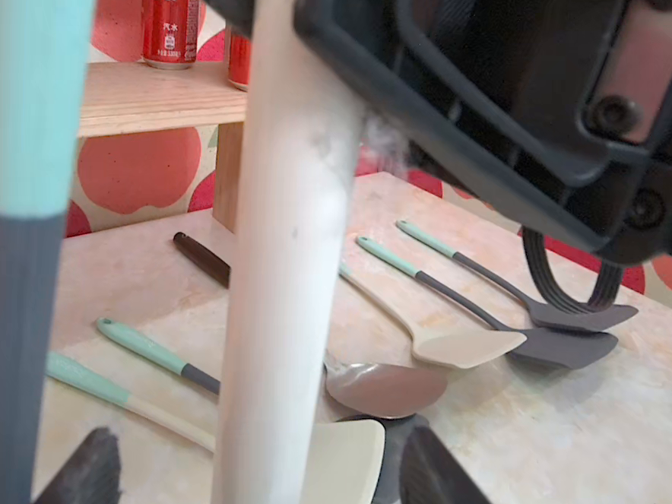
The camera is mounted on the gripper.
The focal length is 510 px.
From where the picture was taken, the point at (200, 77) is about 0.524 m away.
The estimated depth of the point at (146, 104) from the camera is 0.406 m.
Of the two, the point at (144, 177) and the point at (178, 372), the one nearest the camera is the point at (178, 372).
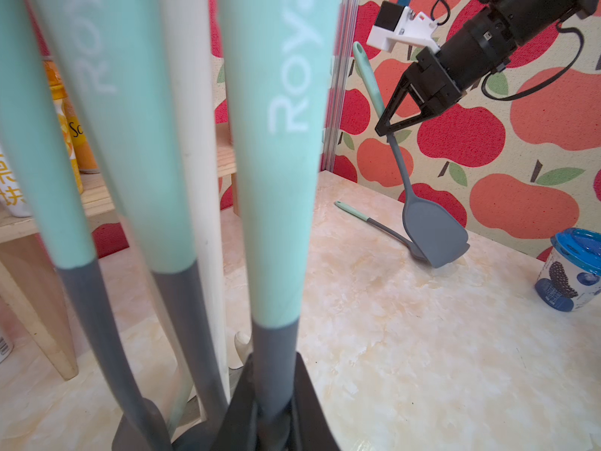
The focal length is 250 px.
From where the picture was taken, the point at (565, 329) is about 0.452 m away.
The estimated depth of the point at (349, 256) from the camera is 0.533 m.
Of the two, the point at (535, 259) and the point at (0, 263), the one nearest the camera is the point at (0, 263).
